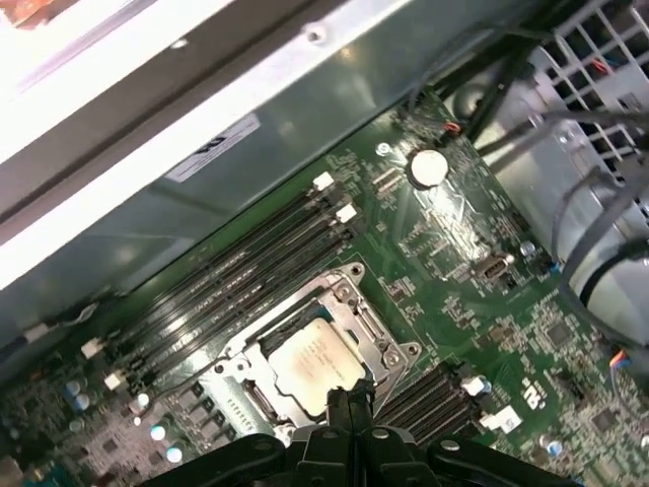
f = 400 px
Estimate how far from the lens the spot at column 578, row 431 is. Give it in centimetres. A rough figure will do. Approximately 23 cm.
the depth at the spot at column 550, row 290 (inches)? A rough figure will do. It's 9 in away.
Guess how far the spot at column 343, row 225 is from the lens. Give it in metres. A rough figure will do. It's 0.22 m away.
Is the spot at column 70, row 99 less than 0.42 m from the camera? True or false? true
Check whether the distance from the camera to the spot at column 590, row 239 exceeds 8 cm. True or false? true
